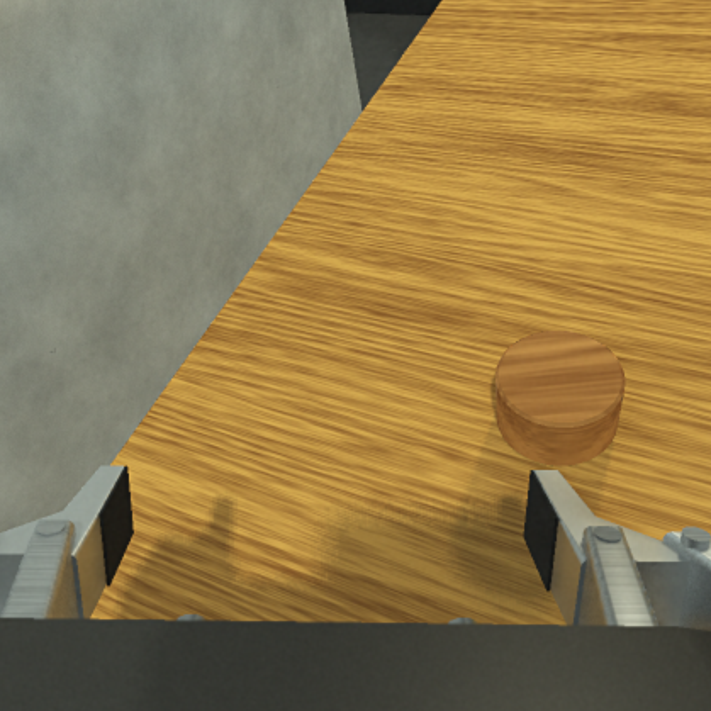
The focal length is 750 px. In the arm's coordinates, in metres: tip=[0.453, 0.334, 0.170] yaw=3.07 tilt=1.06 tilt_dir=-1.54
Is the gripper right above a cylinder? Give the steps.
Cylinder: pixel (559, 397)
Spot straight below the gripper: (374, 630)
Offset right in the picture ≈ 0.062 m
Offset up in the picture ≈ 0.058 m
Picture right, in the arm's axes = (cos(yaw), sin(yaw)) = (cos(3.07), sin(3.07)) = (-0.997, 0.072)
Picture up, in the arm's axes = (-sin(yaw), cos(yaw)) = (-0.072, -0.997)
Move = offset right * picture right + offset up * picture up = 0.062 * (-0.997, 0.072) + 0.058 * (-0.072, -0.997) = (-0.066, -0.053) m
Goal = tip + move = (0.453, 0.334) + (-0.066, -0.053) = (0.387, 0.281) m
Distance to move = sqrt((-0.066)^2 + (-0.053)^2) = 0.085 m
Lined up (within 0.02 m)? 0.085 >= 0.02, so no
